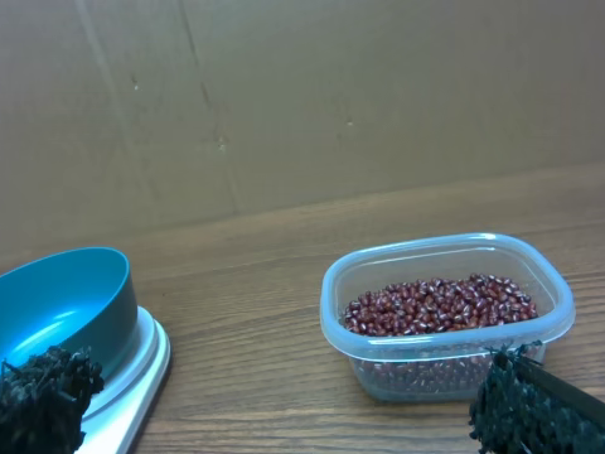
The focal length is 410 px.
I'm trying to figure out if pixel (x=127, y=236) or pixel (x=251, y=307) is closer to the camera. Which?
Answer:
Pixel (x=251, y=307).
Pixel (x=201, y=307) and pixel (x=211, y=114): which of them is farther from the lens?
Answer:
Pixel (x=211, y=114) is the more distant one.
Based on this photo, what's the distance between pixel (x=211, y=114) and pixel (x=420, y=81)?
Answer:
Approximately 29.3 centimeters.
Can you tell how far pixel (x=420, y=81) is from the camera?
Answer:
Roughly 55.1 centimeters.
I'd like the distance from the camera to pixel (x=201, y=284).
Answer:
The camera is 48.6 centimeters from pixel (x=201, y=284).
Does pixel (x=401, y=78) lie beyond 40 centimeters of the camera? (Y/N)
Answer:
Y
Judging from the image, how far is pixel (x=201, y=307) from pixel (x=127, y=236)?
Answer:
Straight line: 29.2 centimeters.
